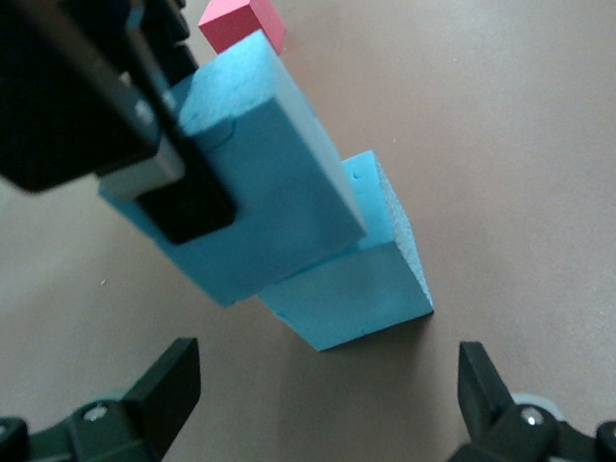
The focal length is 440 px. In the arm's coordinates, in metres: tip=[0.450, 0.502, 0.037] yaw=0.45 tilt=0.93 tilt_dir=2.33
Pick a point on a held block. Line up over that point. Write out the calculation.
Held block: pixel (256, 176)
Where the gripper would land: (333, 350)
Error right in the image ≈ 0.007 m (measured parallel to the ground, though from here the point appears left of the landing spot)
Error up in the image ≈ 0.024 m
Image right, in the arm's axes = (cos(yaw), sin(yaw)) = (cos(0.45), sin(0.45)) = (0.900, 0.435)
Image up, in the arm's axes = (-sin(yaw), cos(yaw)) = (-0.435, 0.900)
Move = error right × image right + error up × image up = 0.007 × (0.900, 0.435) + 0.024 × (-0.435, 0.900) = (-0.004, 0.025) m
Target = tip + move = (0.450, 0.502) + (-0.004, 0.025) = (0.446, 0.527) m
Length of the move = √((-0.004)² + 0.025²) = 0.025 m
Already lined up (within 0.02 m)? 0.025 ≥ 0.02, so no
